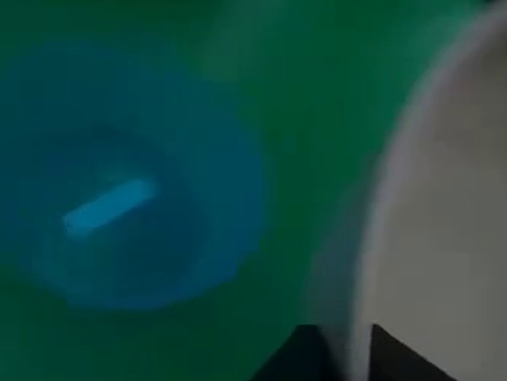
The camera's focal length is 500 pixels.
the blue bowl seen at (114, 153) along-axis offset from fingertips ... 143 millimeters.
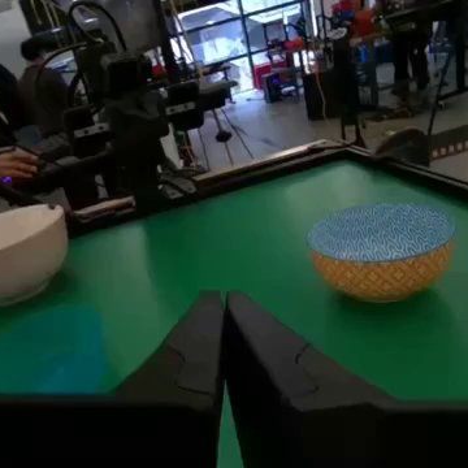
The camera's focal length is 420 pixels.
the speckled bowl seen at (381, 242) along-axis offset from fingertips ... 219 millimeters.
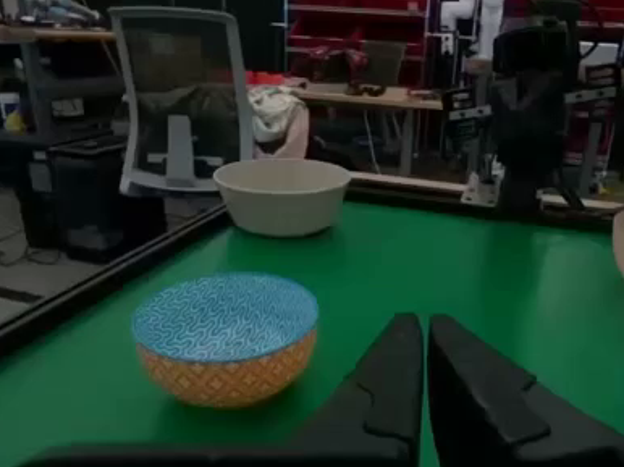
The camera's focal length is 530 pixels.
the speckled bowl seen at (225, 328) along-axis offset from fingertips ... 229 millimeters.
